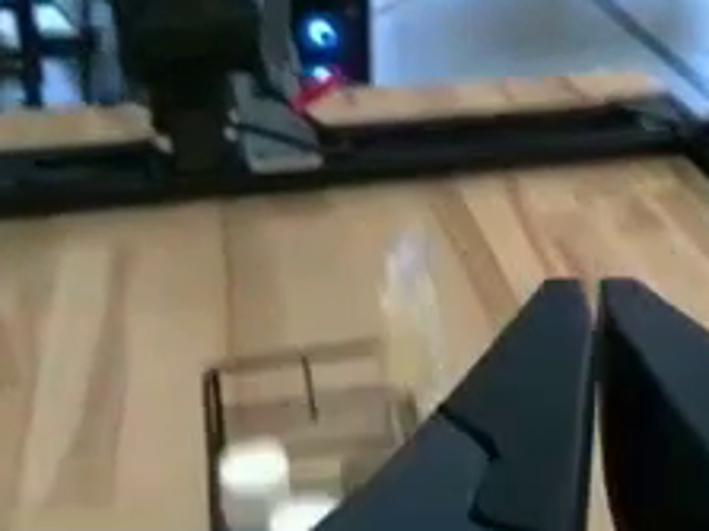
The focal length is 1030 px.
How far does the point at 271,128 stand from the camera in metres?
0.741

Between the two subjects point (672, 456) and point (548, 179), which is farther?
point (548, 179)

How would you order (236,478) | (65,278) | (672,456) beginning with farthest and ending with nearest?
(65,278)
(236,478)
(672,456)

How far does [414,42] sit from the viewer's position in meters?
3.146

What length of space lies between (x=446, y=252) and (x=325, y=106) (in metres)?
0.235

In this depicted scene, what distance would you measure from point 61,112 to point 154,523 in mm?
457

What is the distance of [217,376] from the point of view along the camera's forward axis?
56.9 centimetres

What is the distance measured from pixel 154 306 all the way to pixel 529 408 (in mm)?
561

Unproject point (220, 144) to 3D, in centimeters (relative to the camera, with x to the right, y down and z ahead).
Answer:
(-8.8, -8.4, 72.6)

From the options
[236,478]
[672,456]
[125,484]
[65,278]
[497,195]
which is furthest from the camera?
[497,195]

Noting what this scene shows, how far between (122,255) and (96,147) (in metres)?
0.126

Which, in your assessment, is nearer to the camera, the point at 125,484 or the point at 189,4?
the point at 125,484

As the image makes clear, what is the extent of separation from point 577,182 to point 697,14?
9.542 ft

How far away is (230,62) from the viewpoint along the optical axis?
0.697m

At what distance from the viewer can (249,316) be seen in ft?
2.011

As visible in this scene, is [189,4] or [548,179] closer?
[189,4]

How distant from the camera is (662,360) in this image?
0.274 feet

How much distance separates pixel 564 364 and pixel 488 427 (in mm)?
13

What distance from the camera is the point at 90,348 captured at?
0.593m

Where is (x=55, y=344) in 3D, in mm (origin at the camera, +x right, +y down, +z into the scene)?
(-158, 41, 598)

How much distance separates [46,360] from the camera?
0.587 meters

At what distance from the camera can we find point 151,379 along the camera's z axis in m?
0.569

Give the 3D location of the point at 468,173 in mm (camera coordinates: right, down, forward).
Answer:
(84, -67, 749)
